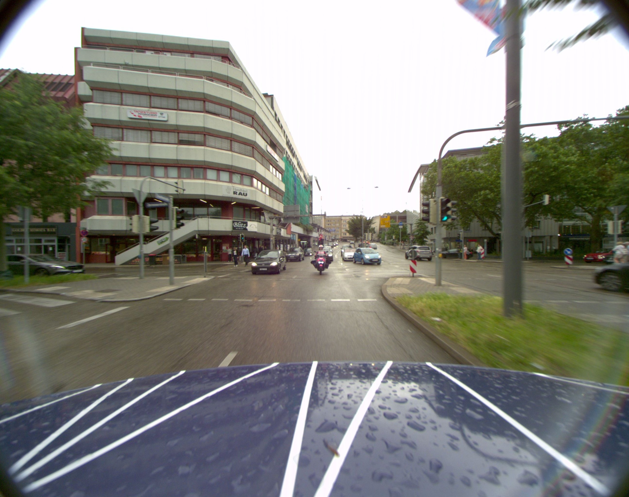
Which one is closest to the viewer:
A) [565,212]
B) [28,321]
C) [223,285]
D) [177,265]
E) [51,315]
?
[28,321]

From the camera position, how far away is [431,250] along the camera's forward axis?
75.1 ft

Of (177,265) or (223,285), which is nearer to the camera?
(223,285)

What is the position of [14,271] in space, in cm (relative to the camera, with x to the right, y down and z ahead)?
(-1568, 105, 1149)

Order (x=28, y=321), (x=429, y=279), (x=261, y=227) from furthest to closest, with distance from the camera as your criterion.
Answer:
(x=261, y=227)
(x=429, y=279)
(x=28, y=321)

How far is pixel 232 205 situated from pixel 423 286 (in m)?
23.1

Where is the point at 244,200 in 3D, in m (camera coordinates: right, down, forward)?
(-8.02, -5.69, 24.69)

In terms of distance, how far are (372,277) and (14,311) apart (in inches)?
500

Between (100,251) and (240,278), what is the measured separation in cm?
2462

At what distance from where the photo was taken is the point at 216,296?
761cm

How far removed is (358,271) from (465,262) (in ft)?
44.8

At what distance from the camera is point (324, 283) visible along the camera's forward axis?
9.98 metres

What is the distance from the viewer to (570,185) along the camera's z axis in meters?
21.3

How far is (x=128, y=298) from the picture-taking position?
726 cm

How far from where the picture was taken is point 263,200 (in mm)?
27347

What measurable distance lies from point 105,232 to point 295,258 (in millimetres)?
18492

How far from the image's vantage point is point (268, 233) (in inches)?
1129

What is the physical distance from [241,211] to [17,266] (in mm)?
17170

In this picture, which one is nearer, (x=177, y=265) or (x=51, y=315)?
(x=51, y=315)

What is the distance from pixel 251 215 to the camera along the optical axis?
28.2m

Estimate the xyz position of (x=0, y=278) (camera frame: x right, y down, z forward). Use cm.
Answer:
(-1328, 118, 932)

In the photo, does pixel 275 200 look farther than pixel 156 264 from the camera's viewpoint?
Yes

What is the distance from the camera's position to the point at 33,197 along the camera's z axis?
9516mm
